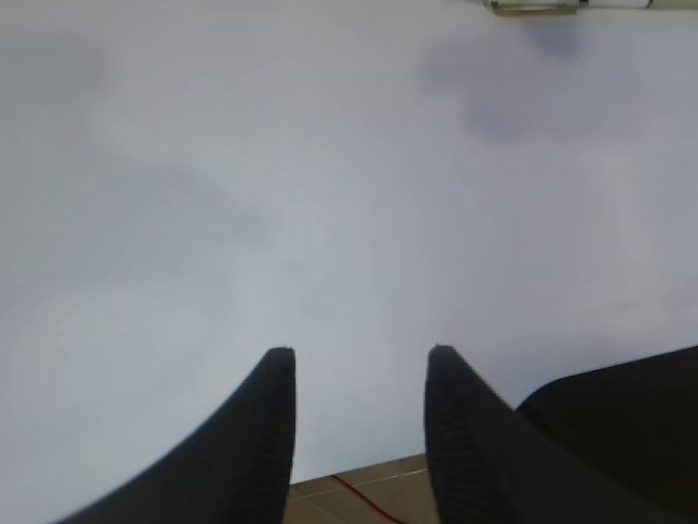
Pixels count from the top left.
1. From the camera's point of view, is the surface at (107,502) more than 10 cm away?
No.
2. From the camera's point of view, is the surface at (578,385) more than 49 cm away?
No.
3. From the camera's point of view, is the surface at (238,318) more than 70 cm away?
No.
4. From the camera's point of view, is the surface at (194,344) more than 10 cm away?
Yes.
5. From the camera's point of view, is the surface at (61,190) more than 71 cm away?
No.
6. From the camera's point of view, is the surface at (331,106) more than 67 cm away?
No.
